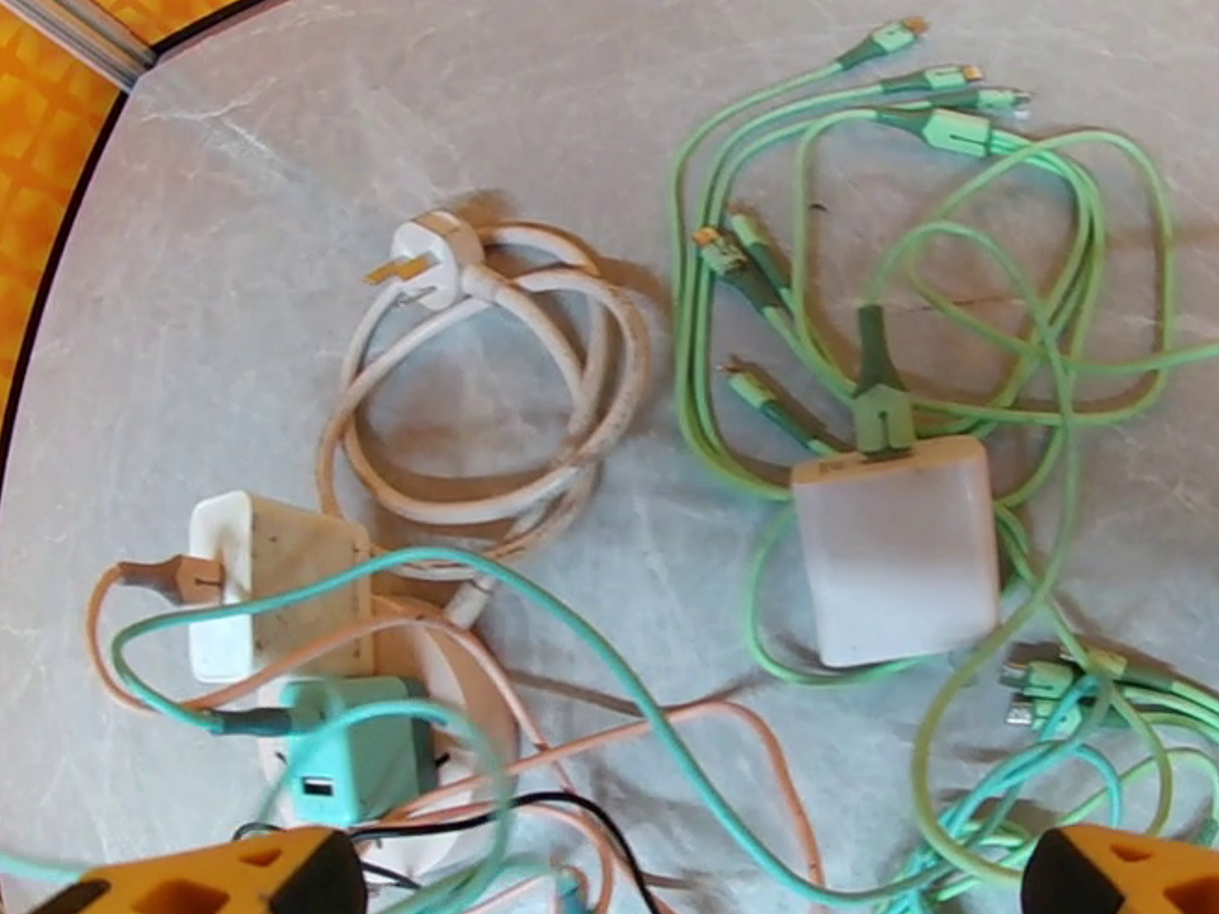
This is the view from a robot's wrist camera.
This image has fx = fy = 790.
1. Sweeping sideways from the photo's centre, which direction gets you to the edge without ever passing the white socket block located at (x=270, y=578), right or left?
right
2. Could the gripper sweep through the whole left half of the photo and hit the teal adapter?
yes
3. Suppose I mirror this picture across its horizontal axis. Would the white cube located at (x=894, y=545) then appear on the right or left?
right
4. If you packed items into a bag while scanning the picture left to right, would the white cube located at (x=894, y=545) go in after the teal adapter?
yes
